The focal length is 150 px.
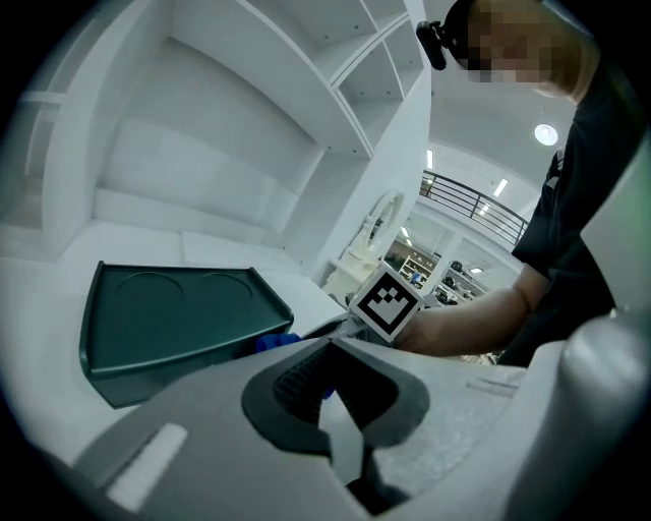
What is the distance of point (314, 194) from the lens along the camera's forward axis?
0.606m

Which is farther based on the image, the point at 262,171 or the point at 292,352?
the point at 262,171

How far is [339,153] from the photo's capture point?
21.60 inches

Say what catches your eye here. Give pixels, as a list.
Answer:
- box (174, 316)

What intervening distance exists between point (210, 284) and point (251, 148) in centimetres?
47.8

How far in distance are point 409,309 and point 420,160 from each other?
1.974 meters

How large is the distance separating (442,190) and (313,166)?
172.31 inches

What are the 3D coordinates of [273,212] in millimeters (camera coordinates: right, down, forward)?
(-231, -210, 613)

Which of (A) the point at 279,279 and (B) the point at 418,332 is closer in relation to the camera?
(B) the point at 418,332

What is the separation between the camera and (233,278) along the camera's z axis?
235 mm

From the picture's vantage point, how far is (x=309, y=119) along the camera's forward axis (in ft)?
1.294

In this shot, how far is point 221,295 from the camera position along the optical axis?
18.8cm

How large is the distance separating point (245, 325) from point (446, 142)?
5.539m

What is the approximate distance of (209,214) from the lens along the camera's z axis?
0.412m

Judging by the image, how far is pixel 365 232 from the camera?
121.4 cm

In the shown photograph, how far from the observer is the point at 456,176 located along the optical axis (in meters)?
3.241

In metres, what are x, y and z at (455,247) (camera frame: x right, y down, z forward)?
(2.926, -0.321, 2.923)
